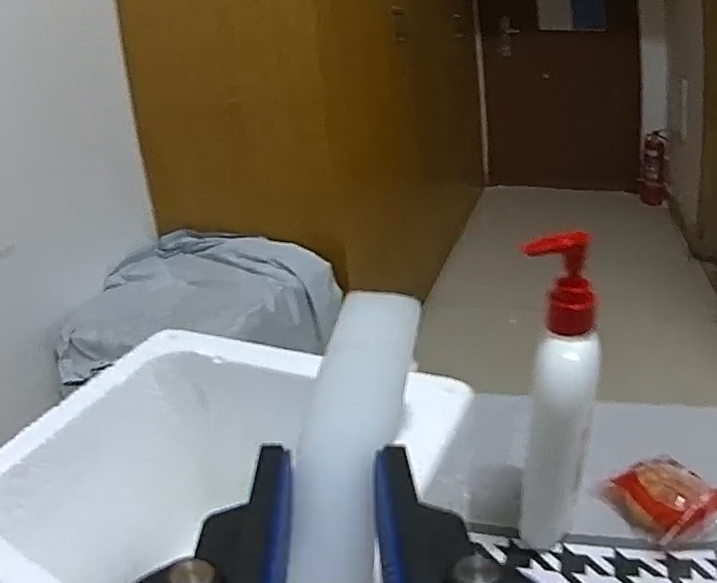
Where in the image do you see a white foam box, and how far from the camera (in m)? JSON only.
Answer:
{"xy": [160, 346], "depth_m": 0.302}

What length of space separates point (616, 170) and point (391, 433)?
150.45 inches

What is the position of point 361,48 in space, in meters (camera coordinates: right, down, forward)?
(0.014, -0.679, 1.534)

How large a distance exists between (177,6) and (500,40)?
2623 mm

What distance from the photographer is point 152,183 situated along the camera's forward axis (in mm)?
1595

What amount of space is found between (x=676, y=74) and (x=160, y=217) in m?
2.817

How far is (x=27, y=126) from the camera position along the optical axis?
1157 mm

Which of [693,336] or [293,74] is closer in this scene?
[293,74]

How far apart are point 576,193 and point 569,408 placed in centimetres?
360.2

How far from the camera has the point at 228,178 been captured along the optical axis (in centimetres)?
150.3

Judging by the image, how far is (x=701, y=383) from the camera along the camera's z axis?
164.5 cm

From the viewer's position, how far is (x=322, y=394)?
0.138 meters

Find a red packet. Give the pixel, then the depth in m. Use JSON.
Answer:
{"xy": [668, 498], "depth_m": 0.332}

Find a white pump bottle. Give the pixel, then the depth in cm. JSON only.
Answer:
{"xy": [563, 417], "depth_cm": 29.4}

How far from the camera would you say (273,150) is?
142.2 cm

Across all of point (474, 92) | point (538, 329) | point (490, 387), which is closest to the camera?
point (490, 387)

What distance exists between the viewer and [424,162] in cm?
222.8

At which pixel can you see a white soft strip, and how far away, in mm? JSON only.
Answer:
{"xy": [364, 360], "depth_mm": 142}

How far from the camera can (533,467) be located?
0.316 meters

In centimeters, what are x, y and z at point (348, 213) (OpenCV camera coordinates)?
(-2.5, -20.5, 151.7)

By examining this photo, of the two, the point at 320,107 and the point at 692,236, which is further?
the point at 692,236
